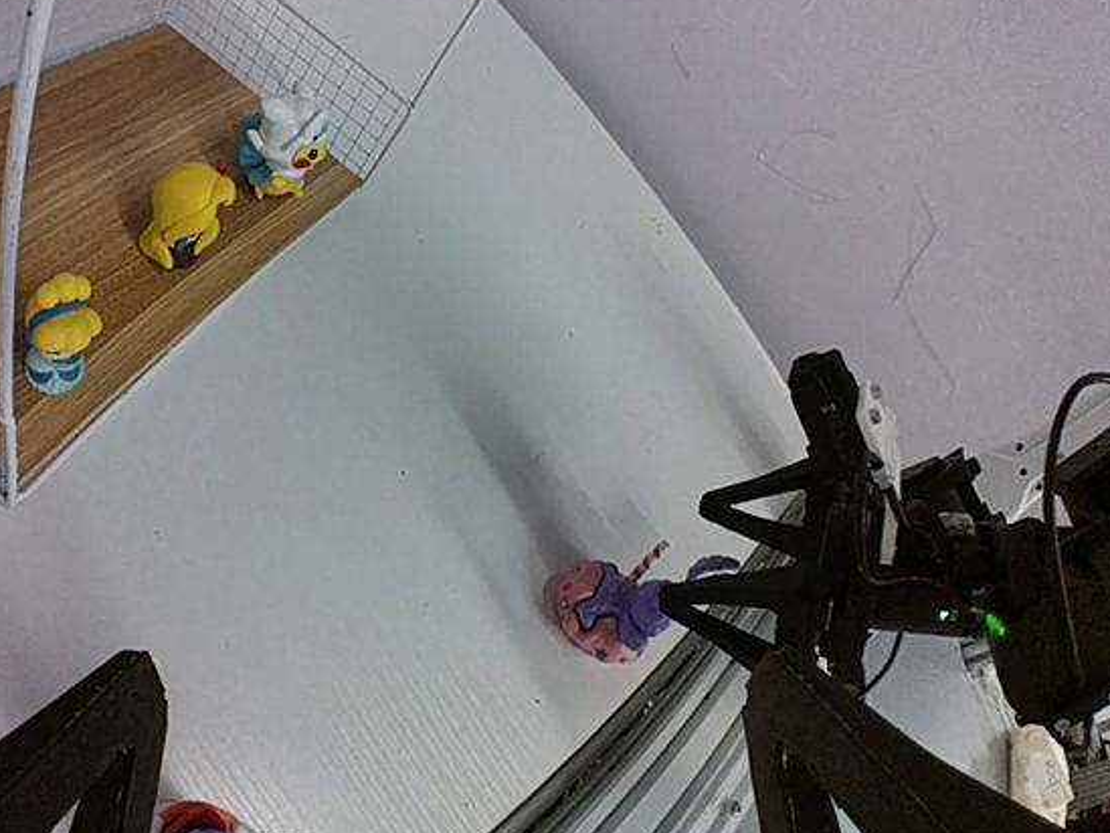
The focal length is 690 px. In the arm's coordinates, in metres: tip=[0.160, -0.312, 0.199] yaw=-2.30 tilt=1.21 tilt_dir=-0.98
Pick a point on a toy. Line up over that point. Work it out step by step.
Toy: pixel (182, 227)
Going straight down, the gripper lands at: (173, 752)
Offset right in the picture: about -0.057 m
Offset up in the picture: about 0.212 m
Picture right, in the arm's axes = (cos(yaw), sin(yaw)) = (cos(-2.30), sin(-2.30)) = (-0.666, -0.746)
Picture up, in the arm's axes = (-sin(yaw), cos(yaw)) = (0.746, -0.666)
Move = offset right * picture right + offset up * picture up = -0.057 * (-0.666, -0.746) + 0.212 * (0.746, -0.666) = (0.196, -0.099) m
Goal = tip + move = (0.160, -0.312) + (0.196, -0.099) = (0.356, -0.411) m
Length of the move = sqrt(0.196^2 + (-0.099)^2) = 0.220 m
Already lined up (within 0.02 m)? 0.220 >= 0.02, so no
